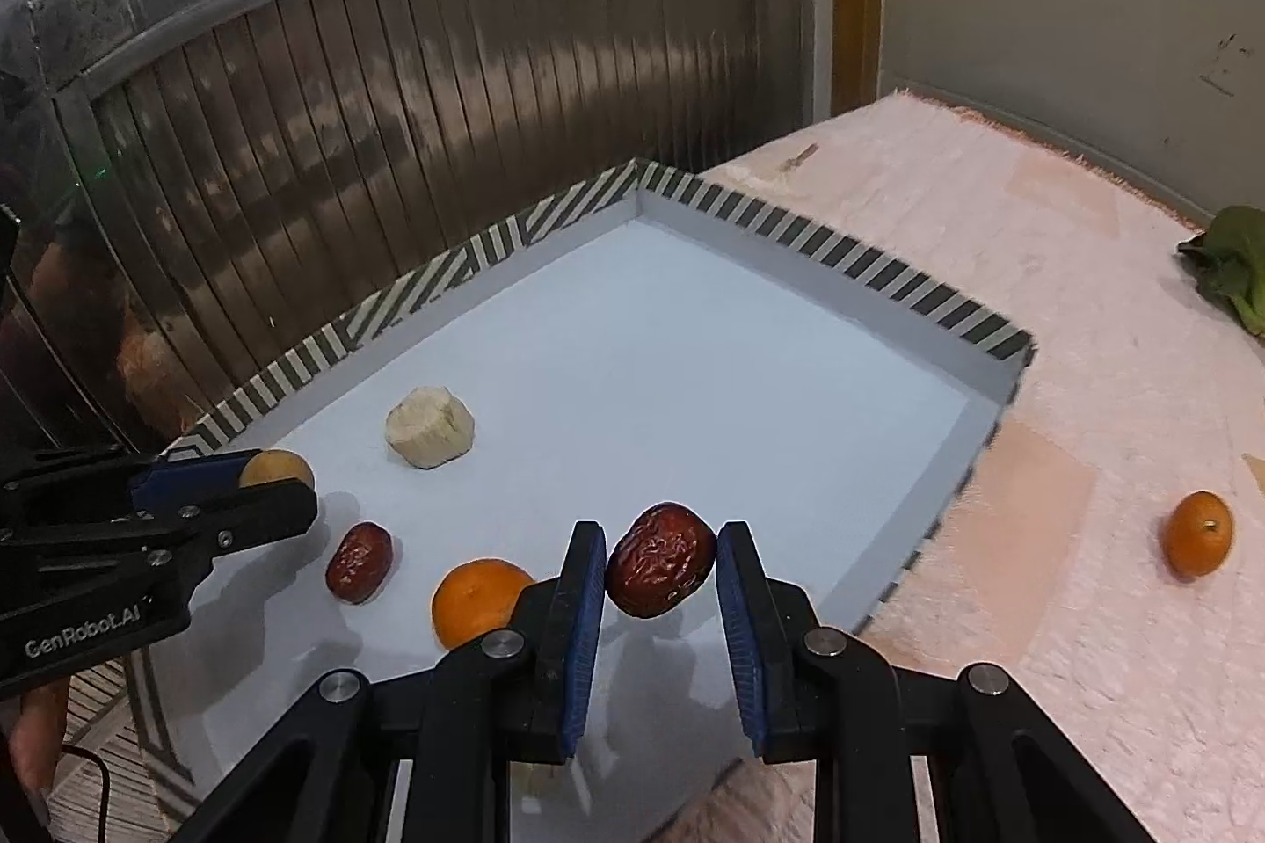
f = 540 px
> Judging by the image, how wide do you think the wrinkled red date is? Round it.
Roughly 3 cm.
> How far would I have to move to get from the pink-covered worktop at pixel (1043, 272) to the wrinkled red date at pixel (662, 559) in a straight line? Round it.
Roughly 29 cm in a straight line.
